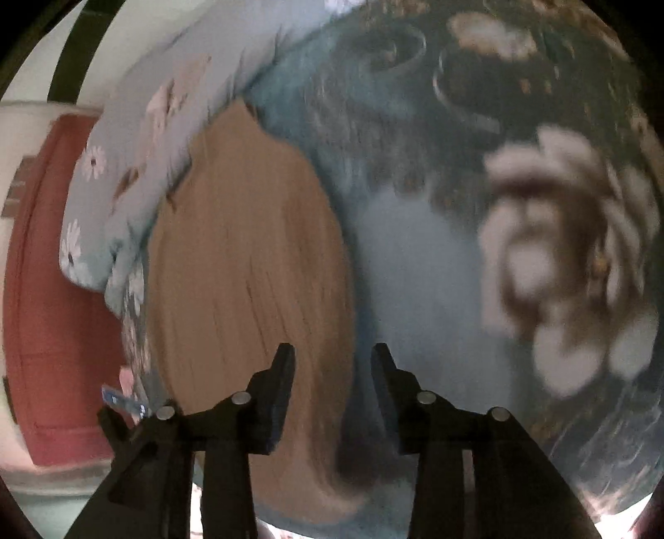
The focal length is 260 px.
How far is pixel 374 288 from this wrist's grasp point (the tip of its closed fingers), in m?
0.065

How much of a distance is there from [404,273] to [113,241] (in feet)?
2.315

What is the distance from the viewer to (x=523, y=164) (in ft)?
0.369

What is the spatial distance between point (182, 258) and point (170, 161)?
189 millimetres

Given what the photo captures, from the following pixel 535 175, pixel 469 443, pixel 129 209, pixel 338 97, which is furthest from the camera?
pixel 129 209

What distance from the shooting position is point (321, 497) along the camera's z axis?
0.646ft

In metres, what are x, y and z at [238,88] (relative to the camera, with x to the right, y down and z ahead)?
(-0.133, -0.284, 0.267)

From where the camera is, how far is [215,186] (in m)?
0.288

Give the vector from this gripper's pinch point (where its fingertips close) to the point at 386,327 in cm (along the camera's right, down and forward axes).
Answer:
(3.7, -0.8, 4.1)

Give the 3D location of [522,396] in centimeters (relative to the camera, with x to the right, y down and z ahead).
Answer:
(11.9, 6.9, 11.4)

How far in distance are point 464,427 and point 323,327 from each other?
0.455ft

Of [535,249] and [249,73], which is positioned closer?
[535,249]

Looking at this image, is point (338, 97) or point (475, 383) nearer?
point (475, 383)

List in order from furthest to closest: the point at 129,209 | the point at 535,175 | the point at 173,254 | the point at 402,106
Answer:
the point at 129,209
the point at 173,254
the point at 402,106
the point at 535,175

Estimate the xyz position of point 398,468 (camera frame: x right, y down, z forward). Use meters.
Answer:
(0.053, 0.143, 0.157)

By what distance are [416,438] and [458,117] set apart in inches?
7.54

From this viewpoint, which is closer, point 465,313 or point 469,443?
point 469,443

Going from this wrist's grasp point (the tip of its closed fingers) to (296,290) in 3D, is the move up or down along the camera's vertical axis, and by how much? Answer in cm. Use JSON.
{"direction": "up", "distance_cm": 3.3}

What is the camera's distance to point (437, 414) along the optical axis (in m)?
0.071

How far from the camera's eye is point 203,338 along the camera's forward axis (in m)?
0.301

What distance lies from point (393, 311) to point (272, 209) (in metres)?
0.144

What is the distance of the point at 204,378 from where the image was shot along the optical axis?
0.304 meters

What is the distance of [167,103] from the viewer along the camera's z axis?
376mm

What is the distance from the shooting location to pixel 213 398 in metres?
0.292

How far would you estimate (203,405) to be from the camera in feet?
1.018

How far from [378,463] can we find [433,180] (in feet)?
0.710

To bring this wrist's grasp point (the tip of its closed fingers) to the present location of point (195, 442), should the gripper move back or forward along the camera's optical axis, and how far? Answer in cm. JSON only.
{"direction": "back", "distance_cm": 6.7}
